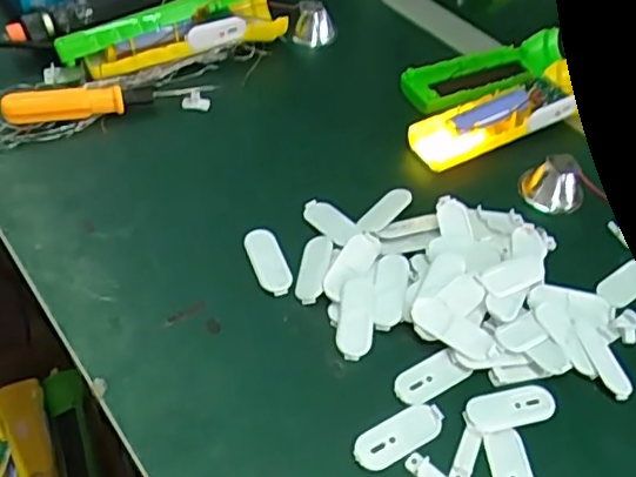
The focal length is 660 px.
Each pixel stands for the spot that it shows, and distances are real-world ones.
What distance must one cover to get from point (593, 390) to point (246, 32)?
37.4 centimetres

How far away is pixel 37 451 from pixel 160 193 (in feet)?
1.60

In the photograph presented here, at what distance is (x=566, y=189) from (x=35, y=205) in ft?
1.18

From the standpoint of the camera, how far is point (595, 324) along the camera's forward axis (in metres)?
0.39

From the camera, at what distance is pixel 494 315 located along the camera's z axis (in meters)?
0.38

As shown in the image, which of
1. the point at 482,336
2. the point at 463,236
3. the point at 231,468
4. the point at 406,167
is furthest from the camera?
the point at 406,167

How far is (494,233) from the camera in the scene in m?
0.43

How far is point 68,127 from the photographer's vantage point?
48.1cm

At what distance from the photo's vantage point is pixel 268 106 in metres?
0.54

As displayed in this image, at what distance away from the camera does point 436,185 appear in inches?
18.53

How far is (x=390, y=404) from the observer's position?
346mm

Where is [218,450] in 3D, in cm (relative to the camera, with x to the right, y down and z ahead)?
(-4.9, 10.5, 32.6)

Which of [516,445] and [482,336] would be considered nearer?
[516,445]

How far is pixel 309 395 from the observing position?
1.145 feet

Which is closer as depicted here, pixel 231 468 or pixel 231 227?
pixel 231 468

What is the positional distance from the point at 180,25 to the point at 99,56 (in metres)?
0.07

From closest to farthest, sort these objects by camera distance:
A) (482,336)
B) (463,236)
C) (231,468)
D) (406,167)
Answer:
1. (231,468)
2. (482,336)
3. (463,236)
4. (406,167)

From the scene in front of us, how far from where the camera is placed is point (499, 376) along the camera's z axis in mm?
360

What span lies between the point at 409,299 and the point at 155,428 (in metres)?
0.15

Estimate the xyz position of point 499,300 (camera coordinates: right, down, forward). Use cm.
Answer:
(10.5, 3.6, 38.2)

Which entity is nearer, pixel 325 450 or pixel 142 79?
pixel 325 450

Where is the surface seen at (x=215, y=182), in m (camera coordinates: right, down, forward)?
(-0.070, -0.038, 0.454)

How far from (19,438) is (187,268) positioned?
0.51 meters
